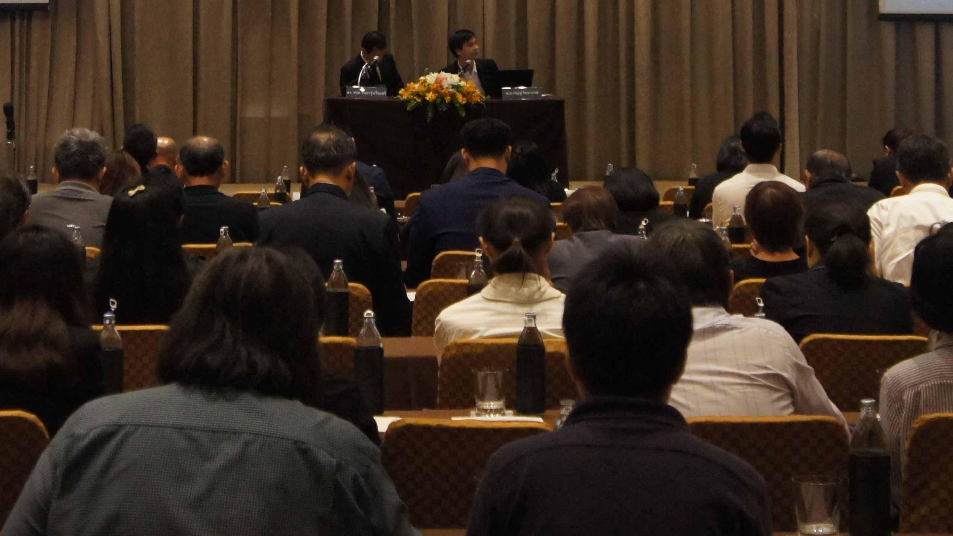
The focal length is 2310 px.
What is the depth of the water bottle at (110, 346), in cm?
578.0
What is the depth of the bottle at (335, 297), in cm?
668.0
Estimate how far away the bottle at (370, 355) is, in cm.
574.0
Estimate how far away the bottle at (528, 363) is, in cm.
574.0
